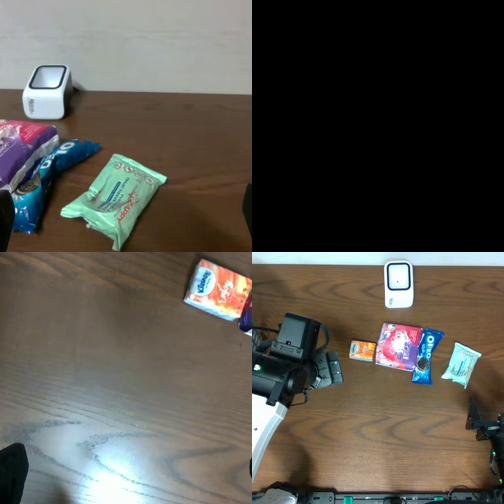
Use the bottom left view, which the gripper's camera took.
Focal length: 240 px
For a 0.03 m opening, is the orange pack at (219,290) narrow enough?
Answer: no
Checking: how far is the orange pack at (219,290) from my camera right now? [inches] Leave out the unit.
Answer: 11.6
